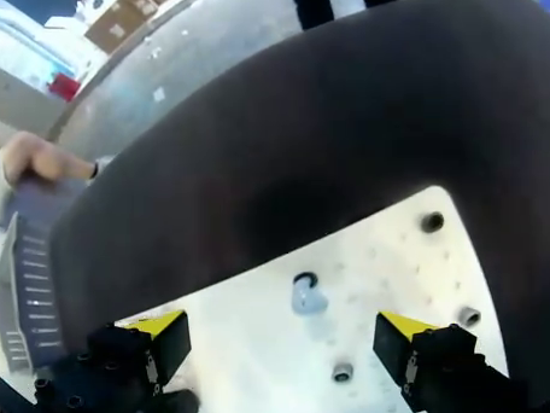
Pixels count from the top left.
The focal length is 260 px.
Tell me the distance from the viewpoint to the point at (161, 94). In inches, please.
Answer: Its depth is about 58.6 inches.
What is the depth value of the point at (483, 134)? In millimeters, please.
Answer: Approximately 128 millimeters.
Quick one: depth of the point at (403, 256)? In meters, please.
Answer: Maybe 0.126 meters.
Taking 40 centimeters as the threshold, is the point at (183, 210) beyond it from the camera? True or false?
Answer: false
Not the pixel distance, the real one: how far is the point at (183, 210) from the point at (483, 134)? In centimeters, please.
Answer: About 23.2 centimeters, straight-line.
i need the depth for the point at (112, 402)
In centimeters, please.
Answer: That's 4.6 centimeters.
